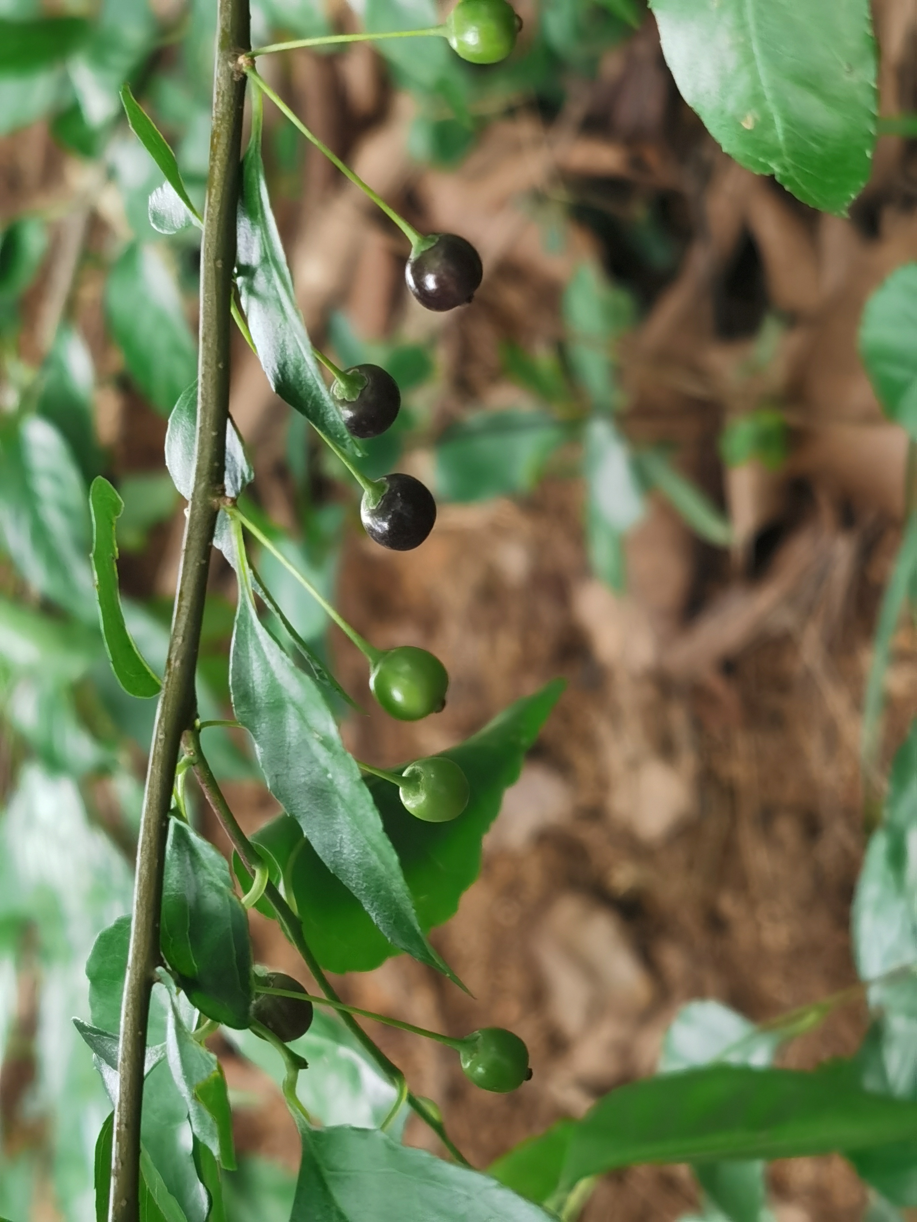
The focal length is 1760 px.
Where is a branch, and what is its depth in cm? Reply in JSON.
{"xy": [298, 940], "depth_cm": 17.9}
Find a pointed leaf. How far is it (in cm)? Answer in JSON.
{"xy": [318, 778], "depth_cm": 16.8}
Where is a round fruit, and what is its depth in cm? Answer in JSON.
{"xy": [444, 273], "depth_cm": 17.5}
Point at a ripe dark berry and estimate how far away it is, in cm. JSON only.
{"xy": [400, 513], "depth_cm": 17.4}
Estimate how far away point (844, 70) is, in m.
0.160
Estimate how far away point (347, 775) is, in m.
0.166
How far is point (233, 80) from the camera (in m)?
0.168
